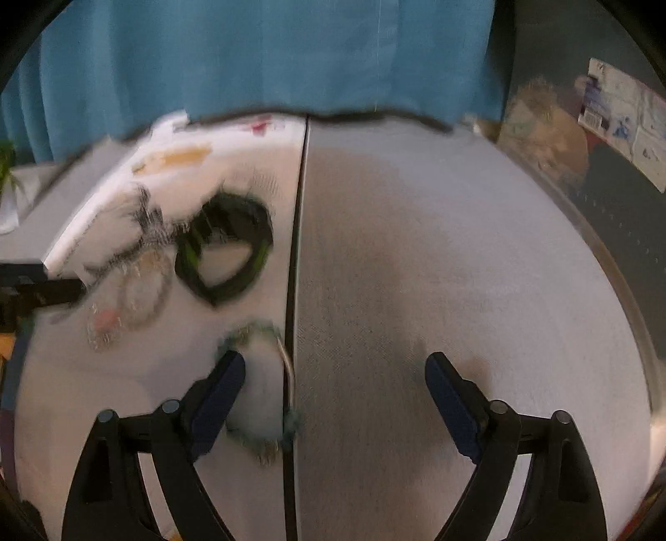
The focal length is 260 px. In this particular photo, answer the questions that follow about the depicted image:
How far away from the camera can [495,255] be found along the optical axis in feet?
0.59

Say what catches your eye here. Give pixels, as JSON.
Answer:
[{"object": "teal bead bracelet", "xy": [260, 330]}]

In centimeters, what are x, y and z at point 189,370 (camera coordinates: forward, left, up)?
(11.4, 7.6, -4.7)

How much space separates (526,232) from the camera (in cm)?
20.2

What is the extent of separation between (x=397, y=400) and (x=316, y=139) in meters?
0.31

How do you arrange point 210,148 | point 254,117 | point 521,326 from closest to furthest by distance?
point 521,326
point 210,148
point 254,117

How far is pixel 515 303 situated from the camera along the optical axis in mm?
150

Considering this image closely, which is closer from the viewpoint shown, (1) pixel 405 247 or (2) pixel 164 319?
(2) pixel 164 319

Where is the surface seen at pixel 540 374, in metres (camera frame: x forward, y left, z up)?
(0.116, -0.132, -0.060)

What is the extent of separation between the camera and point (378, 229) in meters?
0.19

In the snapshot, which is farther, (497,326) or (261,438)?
(497,326)

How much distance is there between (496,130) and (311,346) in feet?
1.79

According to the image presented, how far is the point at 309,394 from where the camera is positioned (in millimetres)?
113

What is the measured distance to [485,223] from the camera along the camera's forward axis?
0.21m

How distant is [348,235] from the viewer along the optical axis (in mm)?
183

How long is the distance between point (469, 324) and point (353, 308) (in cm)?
7.3

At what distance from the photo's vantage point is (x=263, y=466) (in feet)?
0.29

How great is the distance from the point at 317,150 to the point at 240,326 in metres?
0.23
